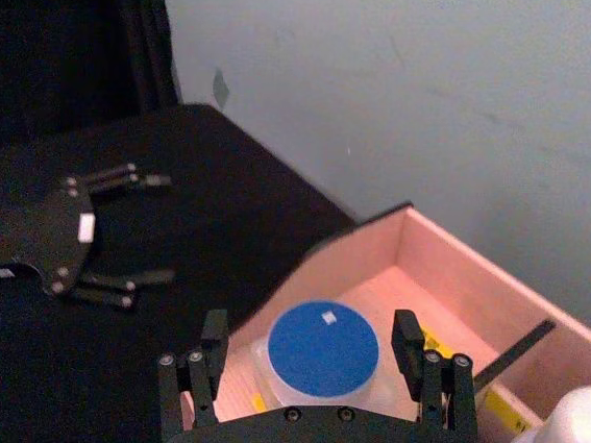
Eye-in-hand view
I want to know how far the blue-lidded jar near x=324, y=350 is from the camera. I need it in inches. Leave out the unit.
7.5
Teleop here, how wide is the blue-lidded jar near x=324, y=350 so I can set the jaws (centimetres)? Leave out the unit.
5.2
